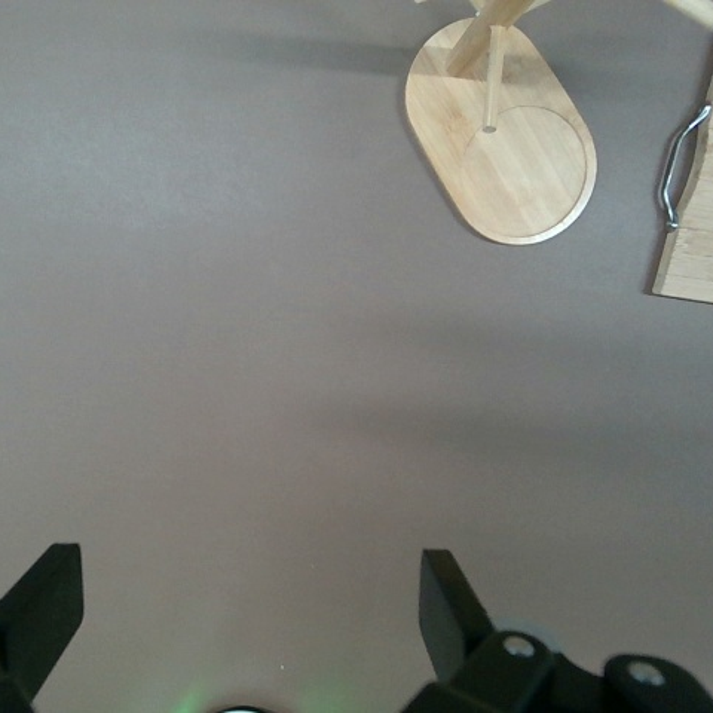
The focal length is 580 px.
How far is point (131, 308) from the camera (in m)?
0.599
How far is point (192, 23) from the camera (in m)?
0.541
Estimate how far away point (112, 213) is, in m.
0.580
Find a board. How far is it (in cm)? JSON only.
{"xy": [519, 178], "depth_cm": 54.8}
